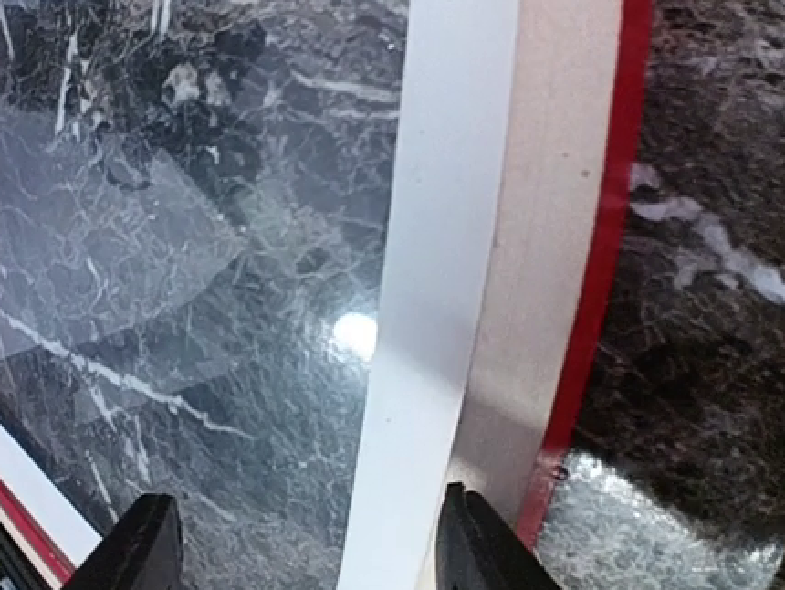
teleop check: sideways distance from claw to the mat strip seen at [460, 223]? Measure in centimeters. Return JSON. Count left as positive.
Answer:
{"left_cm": -2.7}
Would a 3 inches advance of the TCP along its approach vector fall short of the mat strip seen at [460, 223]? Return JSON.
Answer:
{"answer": false}
